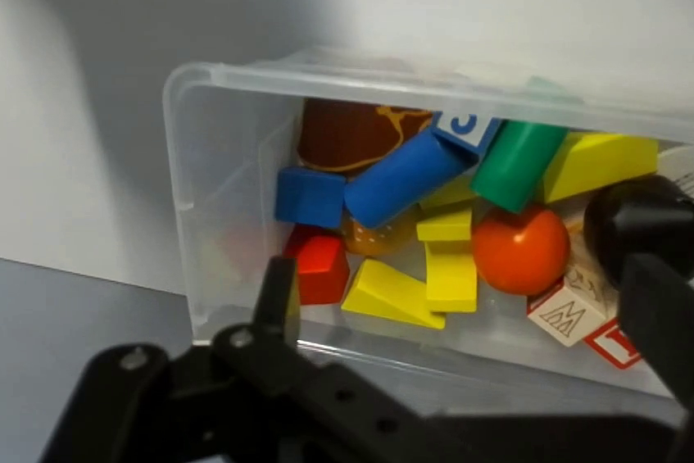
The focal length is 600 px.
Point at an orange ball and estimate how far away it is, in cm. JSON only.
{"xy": [520, 241], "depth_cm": 30.8}
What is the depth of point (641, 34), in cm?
29.0
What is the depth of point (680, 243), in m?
0.277
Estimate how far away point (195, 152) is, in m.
0.255
